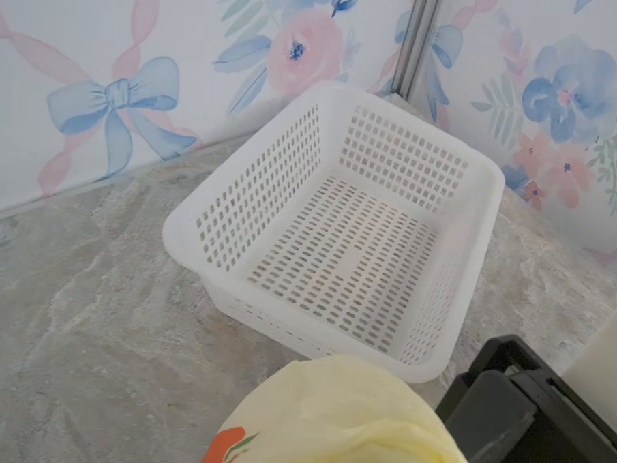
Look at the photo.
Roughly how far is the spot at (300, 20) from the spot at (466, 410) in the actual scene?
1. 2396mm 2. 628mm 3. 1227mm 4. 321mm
2
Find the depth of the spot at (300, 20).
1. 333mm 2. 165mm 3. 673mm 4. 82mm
3
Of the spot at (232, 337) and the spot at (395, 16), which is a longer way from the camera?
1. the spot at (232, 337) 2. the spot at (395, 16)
2
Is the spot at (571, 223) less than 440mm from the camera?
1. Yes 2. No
2
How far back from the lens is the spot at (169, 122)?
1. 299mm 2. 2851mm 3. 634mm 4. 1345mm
3
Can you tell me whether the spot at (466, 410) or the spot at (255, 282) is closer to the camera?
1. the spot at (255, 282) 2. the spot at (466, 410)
2
